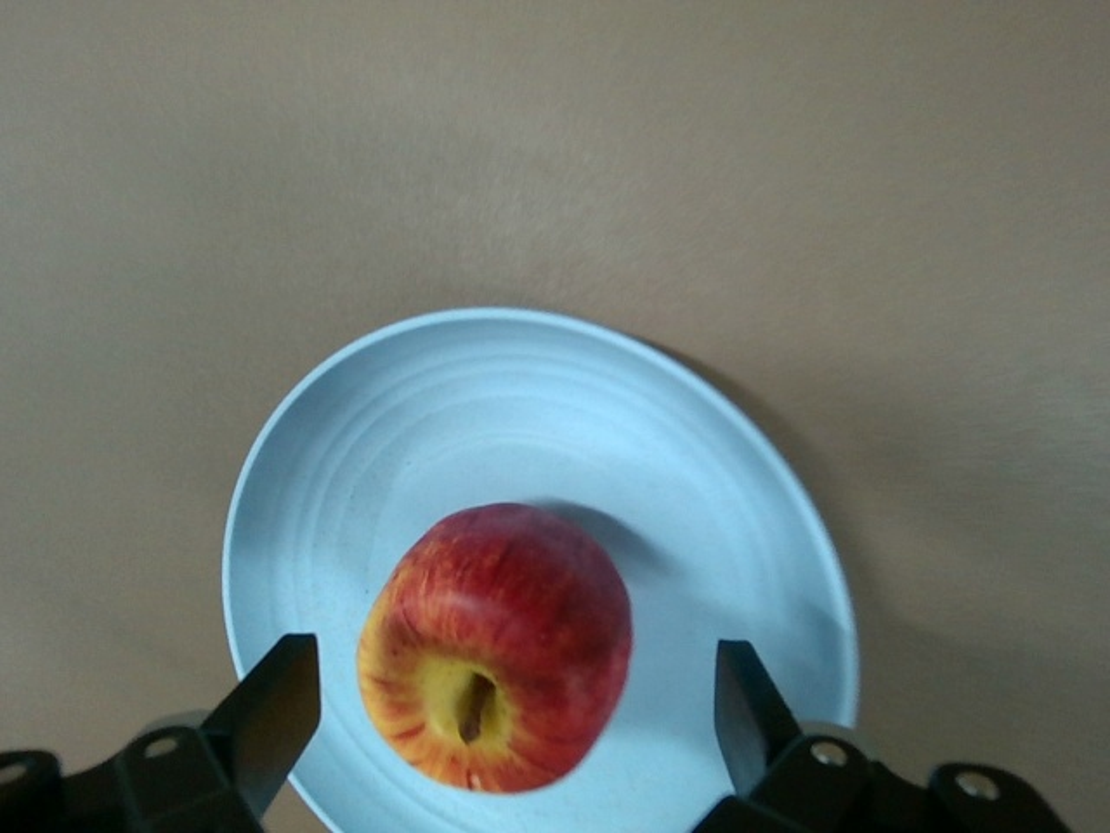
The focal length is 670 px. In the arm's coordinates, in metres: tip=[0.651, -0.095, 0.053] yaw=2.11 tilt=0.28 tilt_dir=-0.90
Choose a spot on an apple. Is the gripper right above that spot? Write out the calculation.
Apple: pixel (495, 642)
Spot straight below the gripper: (518, 678)
Gap right in the image ~ -0.003 m
Gap up in the image ~ 0.013 m
Image right, in the arm's axes = (cos(yaw), sin(yaw)) = (cos(2.11), sin(2.11)) = (-0.513, 0.858)
Image up, in the arm's axes = (-sin(yaw), cos(yaw)) = (-0.858, -0.513)
Move = gap right * image right + gap up * image up = -0.003 * (-0.513, 0.858) + 0.013 * (-0.858, -0.513) = (-0.010, -0.009) m
Goal = tip + move = (0.651, -0.095) + (-0.010, -0.009) = (0.641, -0.104) m
Length of the move = sqrt((-0.010)**2 + (-0.009)**2) = 0.013 m
Lined up (within 0.02 m)? 0.013 < 0.02, so yes
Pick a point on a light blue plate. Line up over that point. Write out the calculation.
Light blue plate: pixel (457, 408)
Spot straight below the gripper: (518, 678)
Gap right in the image ~ -0.035 m
Gap up in the image ~ 0.062 m
Image right, in the arm's axes = (cos(yaw), sin(yaw)) = (cos(2.11), sin(2.11)) = (-0.513, 0.858)
Image up, in the arm's axes = (-sin(yaw), cos(yaw)) = (-0.858, -0.513)
Move = gap right * image right + gap up * image up = -0.035 * (-0.513, 0.858) + 0.062 * (-0.858, -0.513) = (-0.035, -0.062) m
Goal = tip + move = (0.651, -0.095) + (-0.035, -0.062) = (0.616, -0.157) m
Length of the move = sqrt((-0.035)**2 + (-0.062)**2) = 0.071 m
Lined up before the move (within 0.02 m)? 0.071 >= 0.02, so no
